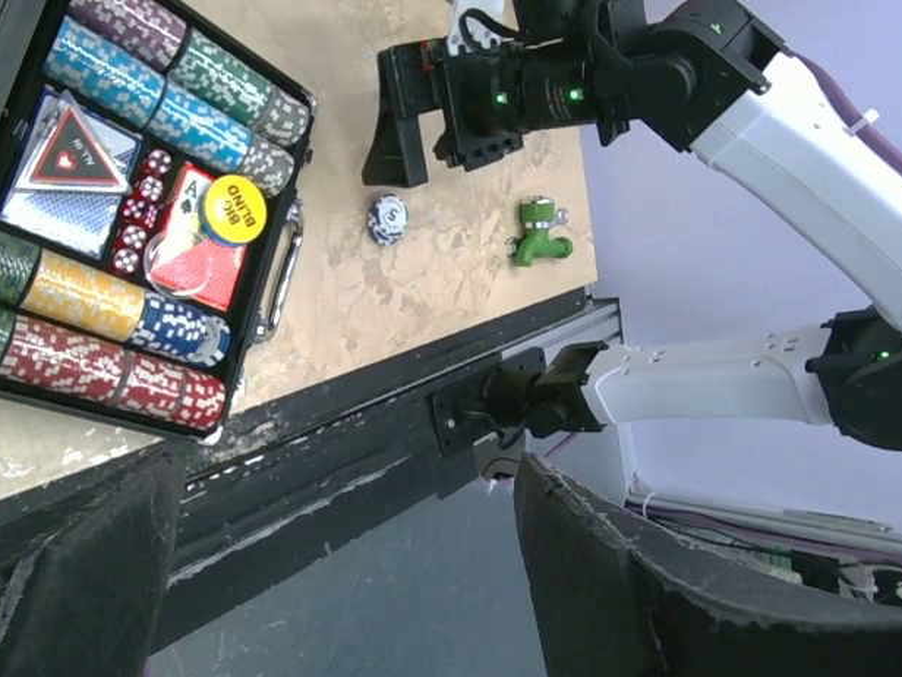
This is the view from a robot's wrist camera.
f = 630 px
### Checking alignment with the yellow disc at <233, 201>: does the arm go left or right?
Pretty sure it's left.

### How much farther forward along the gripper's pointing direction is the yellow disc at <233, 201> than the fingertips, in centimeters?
About 31.7 centimeters, forward only.

